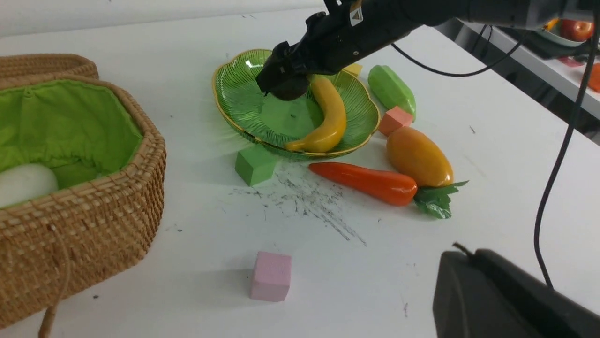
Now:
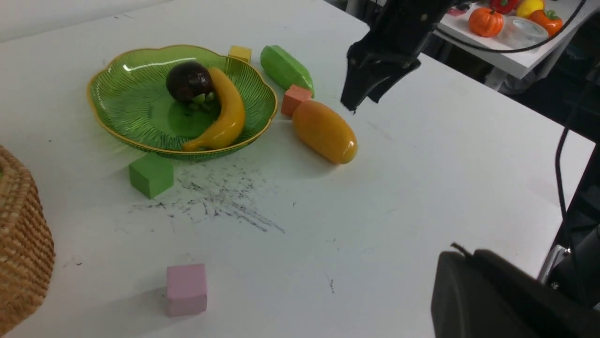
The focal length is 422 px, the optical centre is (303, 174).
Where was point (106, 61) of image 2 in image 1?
[230, 55]
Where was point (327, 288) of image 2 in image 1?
[400, 310]
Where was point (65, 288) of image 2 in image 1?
[166, 249]
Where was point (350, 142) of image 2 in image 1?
[447, 176]
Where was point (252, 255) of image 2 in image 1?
[332, 260]
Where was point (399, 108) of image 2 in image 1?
[500, 148]
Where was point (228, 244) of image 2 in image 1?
[311, 245]
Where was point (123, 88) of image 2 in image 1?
[241, 82]
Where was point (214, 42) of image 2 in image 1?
hidden
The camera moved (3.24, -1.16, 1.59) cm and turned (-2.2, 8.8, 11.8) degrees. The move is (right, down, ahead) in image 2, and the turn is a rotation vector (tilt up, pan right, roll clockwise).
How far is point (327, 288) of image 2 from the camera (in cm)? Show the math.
In image 1: (400, 310)
Lens distortion: small
Without the rotation = (400, 310) rotated by (2.2, -8.8, -11.8) degrees = (356, 274)
Disparity in x = 356 − 327 = 29 px
Pixels from centre = 356 − 303 = 53 px
Depth = (focal length × move right − pixels from centre × move ahead) ÷ disparity = (422 × 3.24 − 53 × 1.59) ÷ 29 = (1367.28 − 84.27) ÷ 29 = 1283.01 ÷ 29 = 44.2 cm
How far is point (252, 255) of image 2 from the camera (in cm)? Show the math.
In image 1: (332, 260)
Lens distortion: small
Without the rotation = (332, 260) rotated by (2.2, -8.8, -11.8) degrees = (283, 242)
Disparity in x = 283 − 252 = 31 px
Pixels from centre = 283 − 303 = -20 px
Depth = (focal length × move right − pixels from centre × move ahead) ÷ disparity = (422 × 3.24 − (-20) × 1.59) ÷ 31 = (1367.28 − (-31.8)) ÷ 31 = 1399.08 ÷ 31 = 45.1 cm
